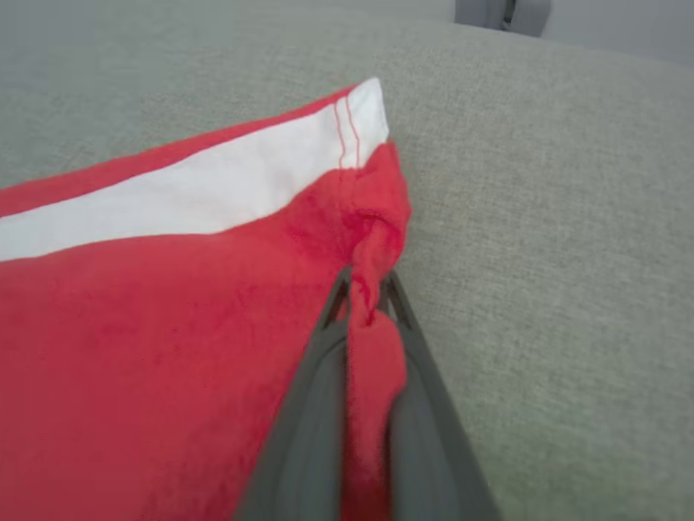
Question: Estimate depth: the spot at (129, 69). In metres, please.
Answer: 0.194 metres

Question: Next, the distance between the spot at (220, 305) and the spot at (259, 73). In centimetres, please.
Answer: 12.6 centimetres

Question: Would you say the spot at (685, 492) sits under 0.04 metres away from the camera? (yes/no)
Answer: no

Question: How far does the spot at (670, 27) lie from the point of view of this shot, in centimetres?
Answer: 33.5 centimetres

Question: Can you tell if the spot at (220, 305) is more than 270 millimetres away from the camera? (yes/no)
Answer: no

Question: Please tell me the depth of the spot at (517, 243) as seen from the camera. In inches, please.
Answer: 4.7 inches

